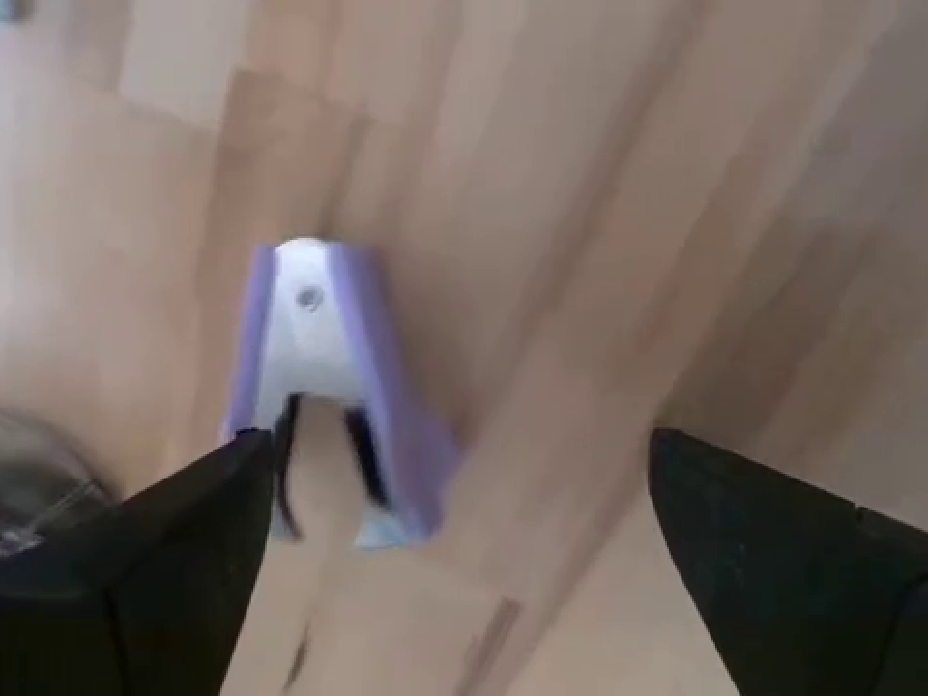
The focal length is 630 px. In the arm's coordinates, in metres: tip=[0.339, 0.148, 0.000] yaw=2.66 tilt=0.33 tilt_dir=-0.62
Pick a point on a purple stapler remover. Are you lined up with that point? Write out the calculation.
Purple stapler remover: pixel (335, 395)
Where the gripper would land: (484, 435)
Offset right in the picture ≈ -0.024 m
Offset up in the picture ≈ 0.011 m
Picture right, in the arm's axes = (cos(yaw), sin(yaw)) = (cos(2.66), sin(2.66)) = (-0.886, 0.463)
Picture up, in the arm's axes = (-sin(yaw), cos(yaw)) = (-0.463, -0.886)
Move = offset right * picture right + offset up * picture up = -0.024 * (-0.886, 0.463) + 0.011 * (-0.463, -0.886) = (0.016, -0.021) m
Target = tip + move = (0.339, 0.148) + (0.016, -0.021) = (0.355, 0.127) m
Distance to move = sqrt(0.016^2 + (-0.021)^2) = 0.026 m
Lined up (within 0.02 m)? 0.026 >= 0.02, so no
